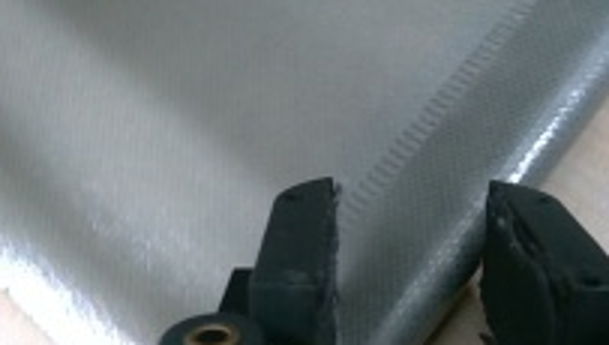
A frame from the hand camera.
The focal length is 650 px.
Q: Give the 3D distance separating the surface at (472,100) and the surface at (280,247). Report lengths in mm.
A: 57 mm.
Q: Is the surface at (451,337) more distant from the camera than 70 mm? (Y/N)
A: Y.
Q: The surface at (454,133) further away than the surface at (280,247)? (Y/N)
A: Y.
